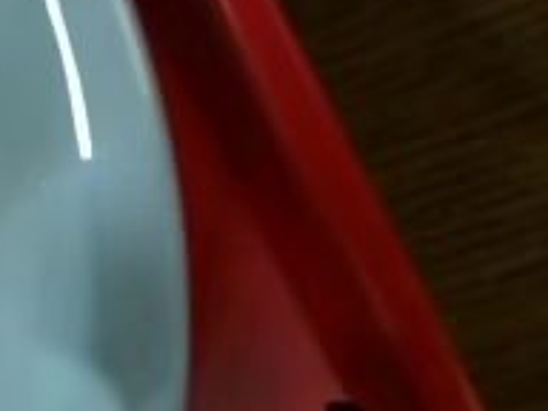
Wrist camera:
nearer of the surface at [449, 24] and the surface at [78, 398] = surface at [449, 24]
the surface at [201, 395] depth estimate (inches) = 4.9
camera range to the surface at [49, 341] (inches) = 4.8
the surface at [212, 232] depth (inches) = 4.5
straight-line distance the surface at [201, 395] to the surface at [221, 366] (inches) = 0.2
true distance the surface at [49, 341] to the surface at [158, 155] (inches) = 1.2
